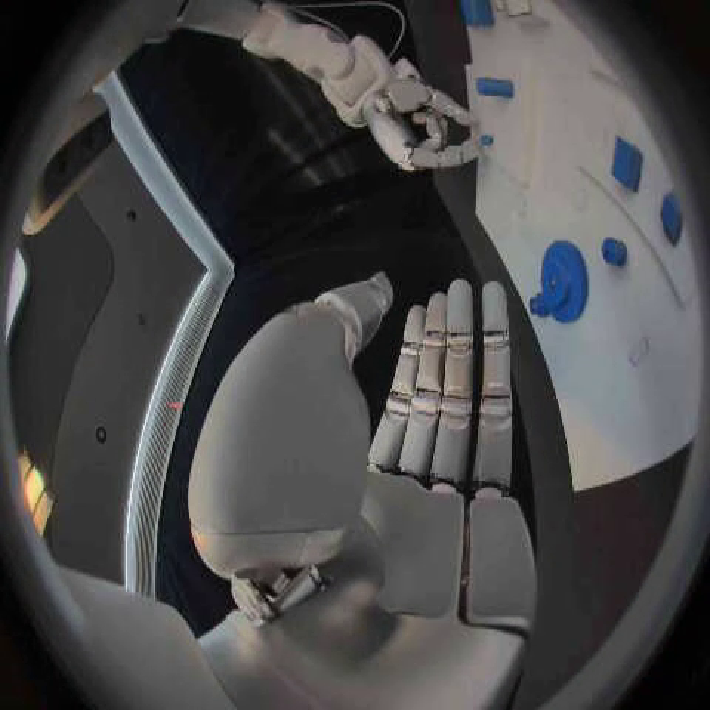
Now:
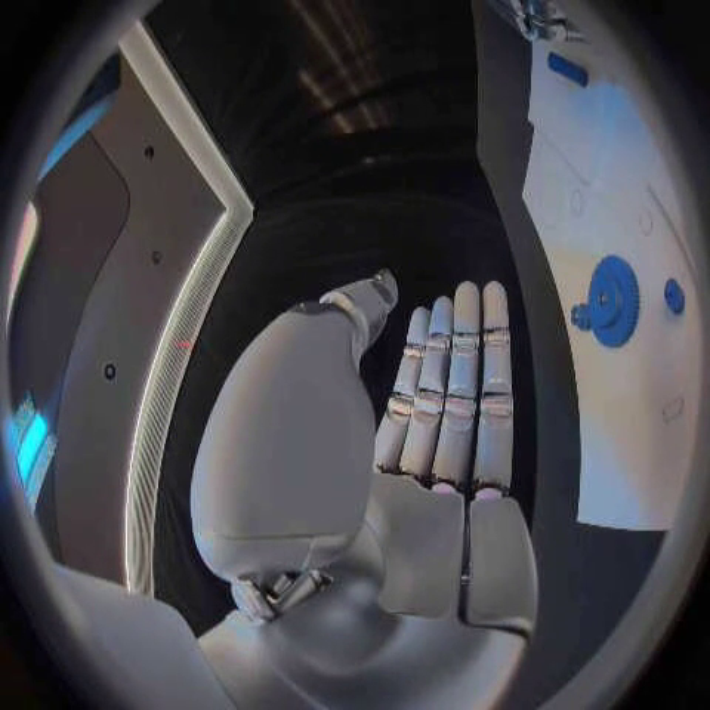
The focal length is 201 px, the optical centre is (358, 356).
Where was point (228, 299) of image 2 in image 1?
[215, 357]
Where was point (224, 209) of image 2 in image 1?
[204, 268]
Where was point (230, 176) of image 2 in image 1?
[209, 236]
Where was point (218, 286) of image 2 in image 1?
[204, 345]
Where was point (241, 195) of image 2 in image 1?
[221, 254]
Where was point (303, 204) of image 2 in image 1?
[281, 258]
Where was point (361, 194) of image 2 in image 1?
[334, 241]
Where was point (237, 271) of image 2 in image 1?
[222, 329]
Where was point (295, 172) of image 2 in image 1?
[271, 227]
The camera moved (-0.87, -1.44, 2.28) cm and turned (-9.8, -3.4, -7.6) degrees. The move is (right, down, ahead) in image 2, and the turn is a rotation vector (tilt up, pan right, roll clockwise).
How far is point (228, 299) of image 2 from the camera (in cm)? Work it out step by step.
In image 1: (215, 357)
Lens distortion: too large to triangulate
Depth by eye ≈ 127.8 cm
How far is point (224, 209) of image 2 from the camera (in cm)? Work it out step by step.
In image 1: (204, 268)
Lens distortion: too large to triangulate
Depth by eye ≈ 131.6 cm
